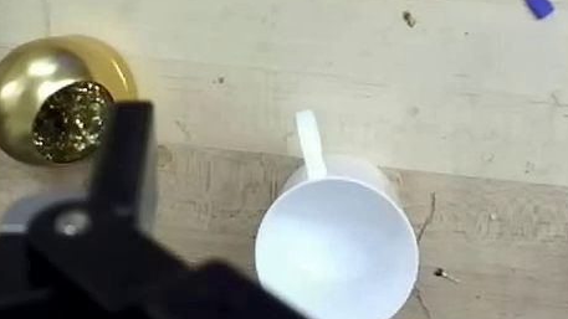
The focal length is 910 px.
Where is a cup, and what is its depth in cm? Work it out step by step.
Location: (334, 236)
Edge pixels: (279, 192), (406, 300)
Size in pixels = √((406 - 279)² + (300 - 192)²) = 167 px
Physical size ≈ 7.4 cm
Depth = focal length · physical size / size in pixels = 910 · 7.4 / 167 = 40.3 cm
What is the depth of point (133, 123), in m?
0.146
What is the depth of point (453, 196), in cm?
48.2
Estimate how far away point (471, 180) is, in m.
0.480
